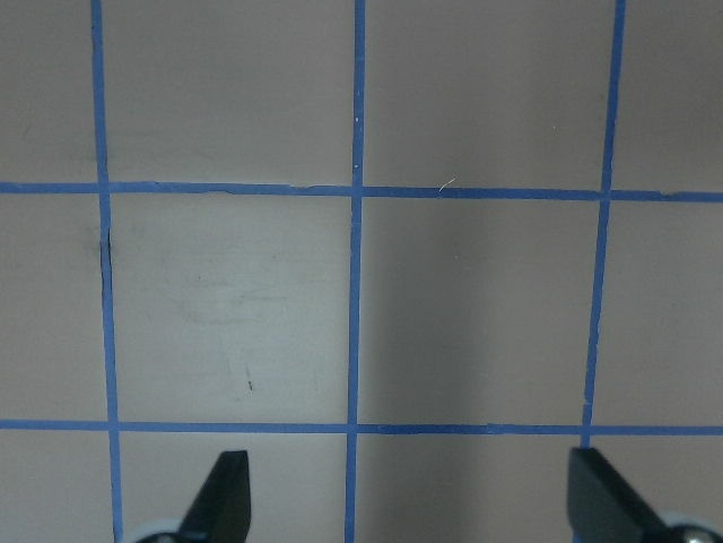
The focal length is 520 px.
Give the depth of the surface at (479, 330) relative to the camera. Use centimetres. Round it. ~52 centimetres
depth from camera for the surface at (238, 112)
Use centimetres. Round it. ~49 centimetres
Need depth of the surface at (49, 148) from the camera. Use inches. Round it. ~19 inches
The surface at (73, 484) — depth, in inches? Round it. ~21 inches
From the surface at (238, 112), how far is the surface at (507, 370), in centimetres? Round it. ~36 centimetres
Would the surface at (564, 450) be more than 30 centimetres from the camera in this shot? Yes
